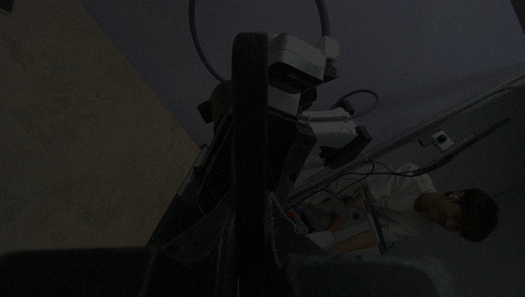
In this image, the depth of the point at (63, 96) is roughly 48 centimeters.
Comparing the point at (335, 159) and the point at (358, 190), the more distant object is the point at (358, 190).
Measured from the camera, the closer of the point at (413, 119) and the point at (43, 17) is the point at (43, 17).
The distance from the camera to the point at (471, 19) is 68 centimeters.
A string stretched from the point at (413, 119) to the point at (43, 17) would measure 95 centimeters.
